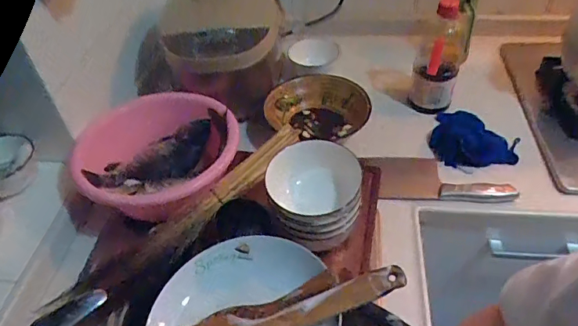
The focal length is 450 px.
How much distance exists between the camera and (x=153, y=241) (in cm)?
68.2

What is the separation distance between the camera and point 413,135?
2.867 feet

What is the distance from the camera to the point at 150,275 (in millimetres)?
672

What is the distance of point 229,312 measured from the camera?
55.8 cm

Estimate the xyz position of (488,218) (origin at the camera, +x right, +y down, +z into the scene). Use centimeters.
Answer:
(32.6, 9.0, 74.4)

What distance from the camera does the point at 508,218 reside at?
735 mm

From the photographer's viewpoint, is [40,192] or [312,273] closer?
[312,273]

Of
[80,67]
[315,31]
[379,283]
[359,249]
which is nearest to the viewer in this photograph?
[379,283]

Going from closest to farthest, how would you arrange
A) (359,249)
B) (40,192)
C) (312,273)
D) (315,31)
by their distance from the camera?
(312,273), (359,249), (40,192), (315,31)

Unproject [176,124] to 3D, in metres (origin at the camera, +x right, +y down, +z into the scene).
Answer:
(-0.192, -0.066, 0.779)

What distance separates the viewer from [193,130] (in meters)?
0.784

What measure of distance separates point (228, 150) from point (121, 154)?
0.181 metres

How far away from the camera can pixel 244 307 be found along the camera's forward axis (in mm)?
556

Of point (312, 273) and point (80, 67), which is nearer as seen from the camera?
point (312, 273)

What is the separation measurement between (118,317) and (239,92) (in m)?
0.415

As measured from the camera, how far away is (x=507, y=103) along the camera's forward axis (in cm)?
98.2

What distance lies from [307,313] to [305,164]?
0.206 m

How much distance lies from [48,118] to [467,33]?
78.8cm

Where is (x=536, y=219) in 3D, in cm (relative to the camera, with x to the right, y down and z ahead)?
(39.8, 9.1, 73.1)

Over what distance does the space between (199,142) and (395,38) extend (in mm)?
573

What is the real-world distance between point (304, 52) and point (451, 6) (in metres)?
0.316

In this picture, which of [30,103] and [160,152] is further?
[160,152]

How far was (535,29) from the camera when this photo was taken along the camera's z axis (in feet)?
3.702
